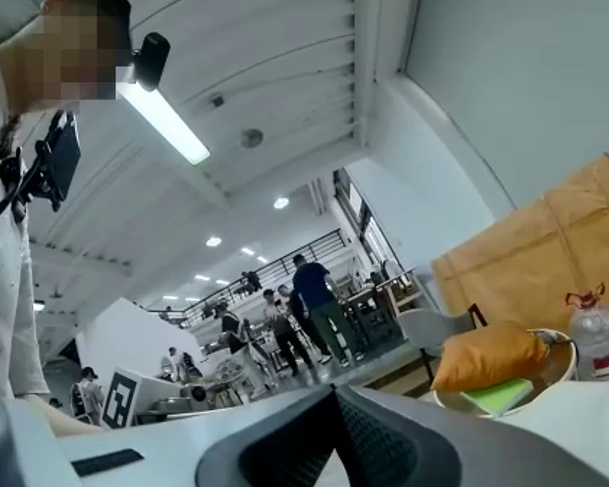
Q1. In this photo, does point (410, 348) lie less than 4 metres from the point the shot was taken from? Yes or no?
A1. Yes.

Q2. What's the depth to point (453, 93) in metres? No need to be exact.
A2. 1.3 metres.

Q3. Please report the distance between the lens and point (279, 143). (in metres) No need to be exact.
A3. 2.6 metres.

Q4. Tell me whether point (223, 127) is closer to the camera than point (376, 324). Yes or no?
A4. Yes.

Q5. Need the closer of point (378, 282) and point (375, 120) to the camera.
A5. Point (375, 120).

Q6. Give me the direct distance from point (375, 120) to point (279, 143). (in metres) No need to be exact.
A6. 1.2 metres.

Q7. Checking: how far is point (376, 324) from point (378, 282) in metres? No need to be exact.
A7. 0.7 metres.

